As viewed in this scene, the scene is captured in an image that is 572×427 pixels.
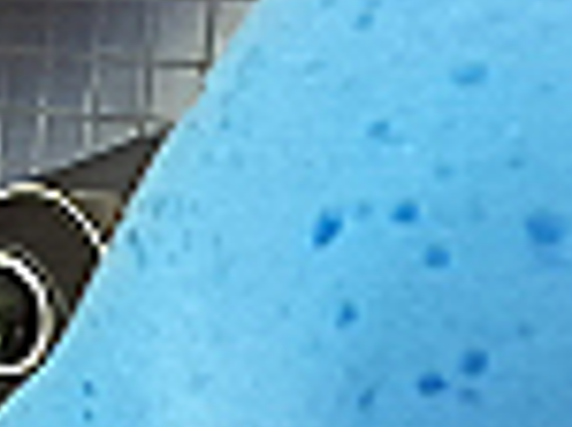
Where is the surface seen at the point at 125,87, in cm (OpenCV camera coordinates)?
(-13.6, -10.7, 55.2)

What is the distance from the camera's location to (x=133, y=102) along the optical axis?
550 millimetres

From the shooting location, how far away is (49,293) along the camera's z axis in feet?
0.846

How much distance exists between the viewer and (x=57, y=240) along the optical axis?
260 mm

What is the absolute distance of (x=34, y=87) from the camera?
577mm

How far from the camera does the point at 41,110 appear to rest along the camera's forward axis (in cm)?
57.7

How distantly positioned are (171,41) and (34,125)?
6.05 inches

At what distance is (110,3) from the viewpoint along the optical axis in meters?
0.550

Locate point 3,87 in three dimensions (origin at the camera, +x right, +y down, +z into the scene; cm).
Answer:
(-26.1, -11.7, 58.7)

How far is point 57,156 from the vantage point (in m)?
0.576

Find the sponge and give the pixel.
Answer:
(484, 240)

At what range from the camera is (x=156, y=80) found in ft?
1.782
